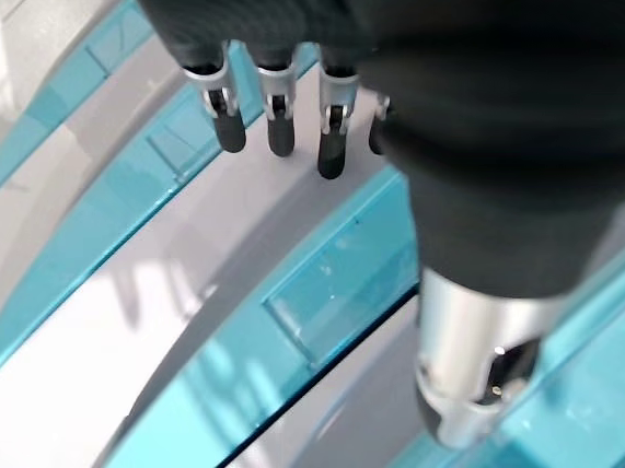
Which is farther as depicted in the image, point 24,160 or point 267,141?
point 24,160

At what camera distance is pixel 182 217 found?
0.19 m

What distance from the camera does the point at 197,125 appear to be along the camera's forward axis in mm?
209

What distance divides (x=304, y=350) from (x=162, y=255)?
10.1 centimetres

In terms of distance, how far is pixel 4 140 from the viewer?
0.28 metres

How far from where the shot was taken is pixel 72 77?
0.910 ft

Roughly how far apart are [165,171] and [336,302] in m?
0.13

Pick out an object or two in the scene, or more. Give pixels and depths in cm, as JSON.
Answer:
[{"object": "low drawer", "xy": [333, 295], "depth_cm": 15.0}]

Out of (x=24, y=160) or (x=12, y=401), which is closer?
(x=12, y=401)

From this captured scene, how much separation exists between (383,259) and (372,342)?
0.04m

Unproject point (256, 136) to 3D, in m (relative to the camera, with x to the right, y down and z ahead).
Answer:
(-0.032, -0.056, 0.201)

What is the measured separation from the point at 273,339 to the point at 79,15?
1.147 ft

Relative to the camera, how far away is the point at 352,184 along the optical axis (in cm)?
17.7

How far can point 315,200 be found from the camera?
179 millimetres

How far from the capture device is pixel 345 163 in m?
0.18

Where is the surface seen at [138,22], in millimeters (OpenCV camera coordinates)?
(-134, -161, 277)

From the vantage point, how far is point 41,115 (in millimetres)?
275
